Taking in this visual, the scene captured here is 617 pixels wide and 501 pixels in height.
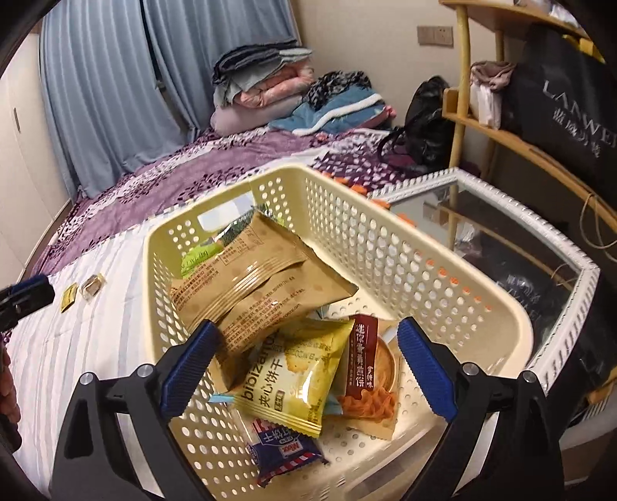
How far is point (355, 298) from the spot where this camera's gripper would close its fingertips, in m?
0.122

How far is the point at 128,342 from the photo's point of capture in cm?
23.3

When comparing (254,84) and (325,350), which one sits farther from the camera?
(254,84)

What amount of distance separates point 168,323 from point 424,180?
0.488 m

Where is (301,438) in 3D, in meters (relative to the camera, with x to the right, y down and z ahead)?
(-0.004, 0.134, 0.133)

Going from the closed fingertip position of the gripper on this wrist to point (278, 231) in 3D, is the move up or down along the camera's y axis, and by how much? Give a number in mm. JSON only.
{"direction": "up", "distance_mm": 50}

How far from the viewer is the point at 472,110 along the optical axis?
0.375m

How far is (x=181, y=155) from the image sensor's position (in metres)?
1.142

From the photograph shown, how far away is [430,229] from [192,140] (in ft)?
4.922

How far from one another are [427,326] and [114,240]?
2.922 feet

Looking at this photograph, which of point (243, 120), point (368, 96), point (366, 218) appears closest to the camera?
point (366, 218)

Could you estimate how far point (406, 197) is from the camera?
405mm

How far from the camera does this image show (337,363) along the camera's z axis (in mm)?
116

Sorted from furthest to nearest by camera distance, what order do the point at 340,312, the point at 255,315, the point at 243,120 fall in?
1. the point at 243,120
2. the point at 340,312
3. the point at 255,315

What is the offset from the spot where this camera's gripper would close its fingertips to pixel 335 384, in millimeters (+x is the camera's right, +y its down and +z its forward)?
(17, 49, 9)

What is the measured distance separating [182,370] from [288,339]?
6.8 cm

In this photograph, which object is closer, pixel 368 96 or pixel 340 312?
pixel 340 312

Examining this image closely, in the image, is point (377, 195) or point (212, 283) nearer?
point (212, 283)

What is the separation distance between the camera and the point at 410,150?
0.680 meters

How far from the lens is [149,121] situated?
1079 mm

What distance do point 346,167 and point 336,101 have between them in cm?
54.7

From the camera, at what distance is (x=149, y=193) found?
853 millimetres

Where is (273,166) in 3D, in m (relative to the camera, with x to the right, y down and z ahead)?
(-0.117, -0.302, 0.778)

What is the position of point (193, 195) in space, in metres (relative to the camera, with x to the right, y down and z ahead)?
(-0.392, -0.202, 0.734)

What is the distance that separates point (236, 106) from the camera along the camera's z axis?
3.597 ft

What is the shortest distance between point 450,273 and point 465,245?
21.9 cm

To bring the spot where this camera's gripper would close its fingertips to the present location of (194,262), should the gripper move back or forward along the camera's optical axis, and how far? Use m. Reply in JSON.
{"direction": "forward", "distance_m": 0.025}
